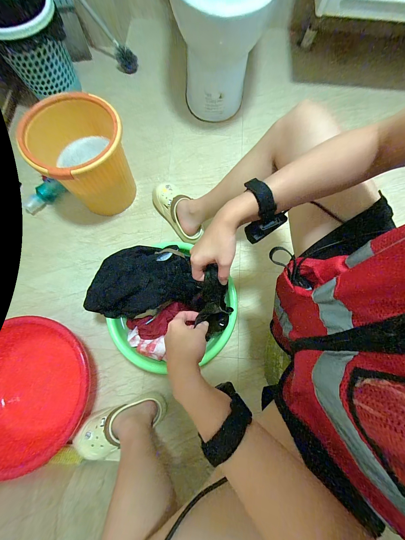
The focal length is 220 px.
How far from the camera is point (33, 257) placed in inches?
29.86

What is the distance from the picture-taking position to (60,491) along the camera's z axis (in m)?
0.480

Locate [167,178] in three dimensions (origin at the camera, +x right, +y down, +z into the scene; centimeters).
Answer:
(-13.9, -36.9, 86.9)

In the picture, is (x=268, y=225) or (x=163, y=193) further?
(x=163, y=193)

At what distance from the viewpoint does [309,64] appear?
42.37 inches

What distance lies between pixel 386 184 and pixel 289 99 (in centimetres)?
80.7

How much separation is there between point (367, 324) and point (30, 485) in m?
0.744

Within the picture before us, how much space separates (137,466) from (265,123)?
121.0 centimetres

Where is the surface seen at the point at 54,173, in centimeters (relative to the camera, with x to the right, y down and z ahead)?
(-37.3, -24.4, 54.4)

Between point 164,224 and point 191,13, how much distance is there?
578 millimetres

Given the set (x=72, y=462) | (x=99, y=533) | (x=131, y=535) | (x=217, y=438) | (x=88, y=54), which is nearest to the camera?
(x=217, y=438)

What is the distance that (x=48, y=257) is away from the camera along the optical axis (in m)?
0.764

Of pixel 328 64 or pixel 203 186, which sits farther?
pixel 328 64

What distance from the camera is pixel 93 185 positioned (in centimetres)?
64.9

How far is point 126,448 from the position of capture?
0.481 meters

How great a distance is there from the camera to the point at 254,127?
3.033ft

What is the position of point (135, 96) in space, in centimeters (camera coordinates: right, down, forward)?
(-33.4, -86.5, 107.7)

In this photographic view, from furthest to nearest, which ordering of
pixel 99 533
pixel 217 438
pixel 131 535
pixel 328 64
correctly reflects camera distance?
pixel 328 64, pixel 99 533, pixel 131 535, pixel 217 438

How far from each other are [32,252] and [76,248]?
0.147 meters

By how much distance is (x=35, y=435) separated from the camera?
0.560m

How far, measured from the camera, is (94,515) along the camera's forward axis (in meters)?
0.442

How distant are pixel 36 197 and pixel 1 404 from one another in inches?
26.15
